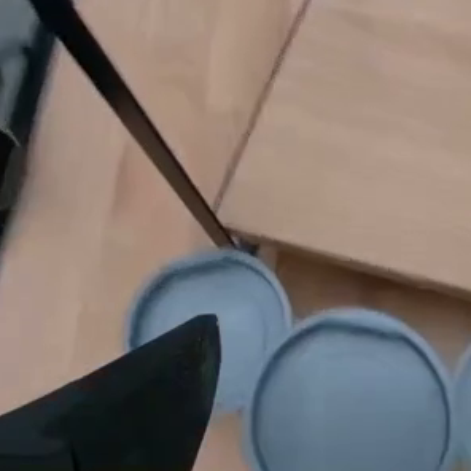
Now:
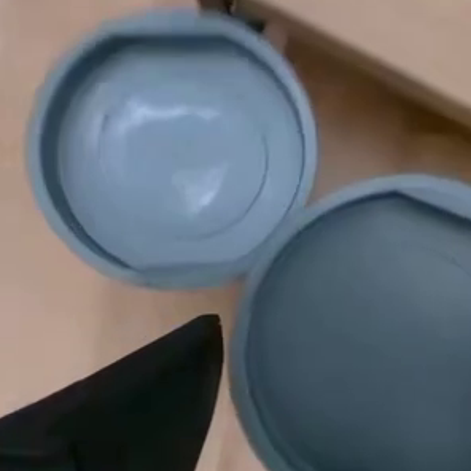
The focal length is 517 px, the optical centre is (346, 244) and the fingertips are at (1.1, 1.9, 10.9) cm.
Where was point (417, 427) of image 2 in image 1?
[356, 467]
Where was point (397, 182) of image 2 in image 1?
[326, 314]
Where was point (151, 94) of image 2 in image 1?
[189, 300]
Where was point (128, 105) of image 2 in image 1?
[175, 309]
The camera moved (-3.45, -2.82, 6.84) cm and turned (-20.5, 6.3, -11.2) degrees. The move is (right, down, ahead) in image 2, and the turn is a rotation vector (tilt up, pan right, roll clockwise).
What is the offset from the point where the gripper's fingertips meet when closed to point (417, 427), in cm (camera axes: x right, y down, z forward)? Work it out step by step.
Same point in image 1: (356, 467)
Lens distortion: small
Without the rotation = (356, 467) rotated by (20.5, -6.3, 11.2) degrees = (277, 264)
Shift in y = 264 − 427 = -163 px
Pixels from centre = 264 − 244 = 20 px
Depth = (focal length × move down − pixels from centre × move ahead) ÷ shift = (517 × (-2.82) − 20 × 6.84) ÷ (-163) = (-1457.94 − 136.8) ÷ (-163) = -1594.74 ÷ (-163) = 9.8 cm
Right of the camera = (x − centre x) × depth ÷ focal length = (417 − 346) × 9.8 ÷ 517 = 1.3 cm
Down from the camera = (y − centre y) × depth ÷ focal length = (427 − 244) × 9.8 ÷ 517 = 3.5 cm
From the fingertips = (right, down, depth) − fingertips = (1.3, 3.5, 9.8) − (1.1, 1.9, 10.9) = (0.2, 1.6, -1.1) cm
Between the fingers? maybe
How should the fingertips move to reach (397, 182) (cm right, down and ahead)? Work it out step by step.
Same point in image 1: (326, 314)
Lens distortion: small
Without the rotation = (326, 314) rotated by (20.5, -6.3, 11.2) degrees = (272, 116)
Shift in x = 272 − 397 = -125 px
Pixels from centre = 272 − 346 = -74 px
Depth = (focal length × move right − pixels from centre × move ahead) ÷ shift = (517 × (-3.45) − (-74) × 6.84) ÷ (-125) = (-1783.65 − (-506.16)) ÷ (-125) = -1277.49 ÷ (-125) = 10.2 cm
Right of the camera = (x − centre x) × depth ÷ focal length = (397 − 346) × 10.2 ÷ 517 = 1.0 cm
Down from the camera = (y − centre y) × depth ÷ focal length = (182 − 244) × 10.2 ÷ 517 = -1.2 cm
From the fingertips = (right, down, depth) − fingertips = (1.0, -1.2, 10.2) − (1.1, 1.9, 10.9) = (-0.1, -3.1, -0.7) cm
Between the fingers? no
